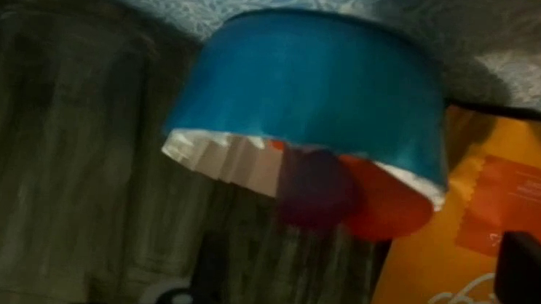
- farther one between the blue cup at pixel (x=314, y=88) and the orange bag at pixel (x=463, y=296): the orange bag
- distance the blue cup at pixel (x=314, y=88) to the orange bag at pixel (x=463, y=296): 14 cm
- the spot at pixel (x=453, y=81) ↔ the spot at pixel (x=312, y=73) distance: 8 cm
